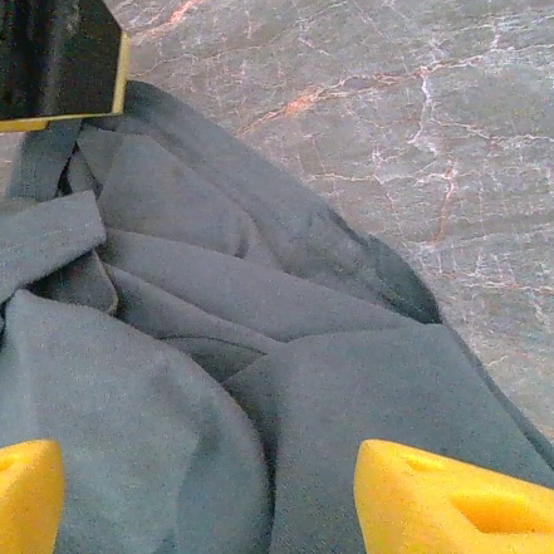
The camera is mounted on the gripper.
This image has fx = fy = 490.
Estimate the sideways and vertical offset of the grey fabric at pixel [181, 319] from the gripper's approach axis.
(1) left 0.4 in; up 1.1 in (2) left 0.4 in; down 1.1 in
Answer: 2
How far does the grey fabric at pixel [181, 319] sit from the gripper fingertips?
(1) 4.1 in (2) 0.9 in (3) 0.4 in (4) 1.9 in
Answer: 1
